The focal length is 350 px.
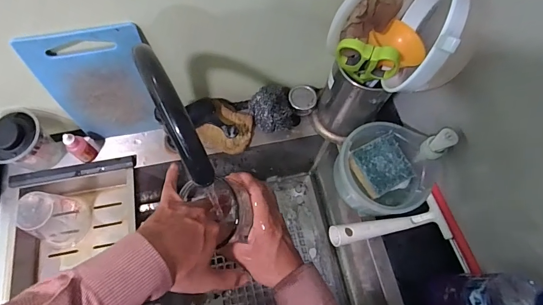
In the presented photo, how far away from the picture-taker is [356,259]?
24.95 inches

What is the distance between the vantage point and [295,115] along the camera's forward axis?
61.7 cm

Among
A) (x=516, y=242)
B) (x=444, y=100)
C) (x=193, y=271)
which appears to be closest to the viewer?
(x=193, y=271)

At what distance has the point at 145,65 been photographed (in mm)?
295

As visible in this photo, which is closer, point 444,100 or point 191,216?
point 191,216

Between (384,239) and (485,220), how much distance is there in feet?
0.47

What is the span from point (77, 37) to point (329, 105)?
381 millimetres

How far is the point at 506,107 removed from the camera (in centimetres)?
44.2

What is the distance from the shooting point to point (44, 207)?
561 millimetres

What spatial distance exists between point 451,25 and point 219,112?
363 mm

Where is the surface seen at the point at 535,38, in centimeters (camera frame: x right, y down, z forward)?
(30.9, -13.5, 41.4)

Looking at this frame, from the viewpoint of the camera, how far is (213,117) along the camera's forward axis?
54.9 cm

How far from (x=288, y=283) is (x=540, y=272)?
29.3 centimetres

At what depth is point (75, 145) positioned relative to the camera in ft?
1.76

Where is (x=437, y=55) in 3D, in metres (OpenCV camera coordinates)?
(0.173, -0.102, 0.365)

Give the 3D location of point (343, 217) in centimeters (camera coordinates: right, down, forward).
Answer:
(13.2, 11.9, 65.2)

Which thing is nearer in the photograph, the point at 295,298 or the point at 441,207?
the point at 295,298

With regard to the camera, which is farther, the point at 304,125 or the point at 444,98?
the point at 304,125

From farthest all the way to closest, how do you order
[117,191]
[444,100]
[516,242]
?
[117,191], [444,100], [516,242]

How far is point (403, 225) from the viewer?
0.56 meters

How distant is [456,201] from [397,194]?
0.08m

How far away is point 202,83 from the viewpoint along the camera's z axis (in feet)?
1.88

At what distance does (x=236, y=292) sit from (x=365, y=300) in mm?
250
